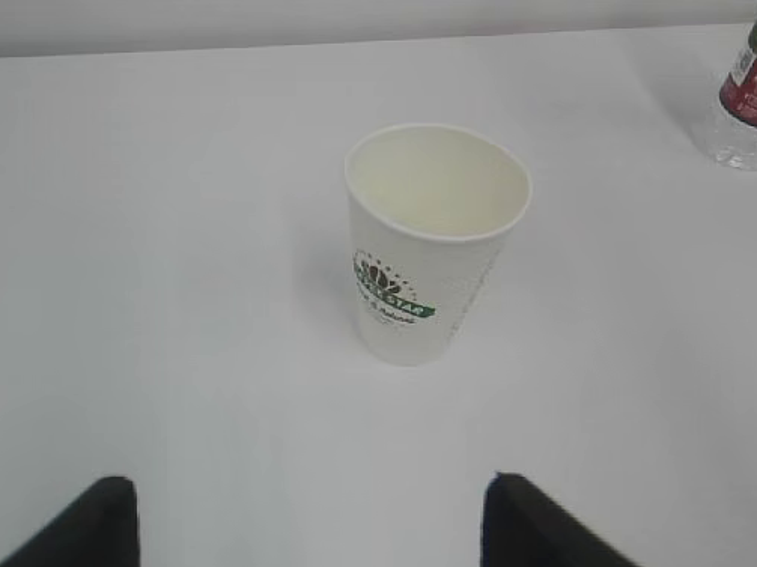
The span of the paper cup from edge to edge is 7.9 centimeters.
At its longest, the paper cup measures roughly 12.0 centimeters.
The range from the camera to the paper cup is 34.0 centimeters.
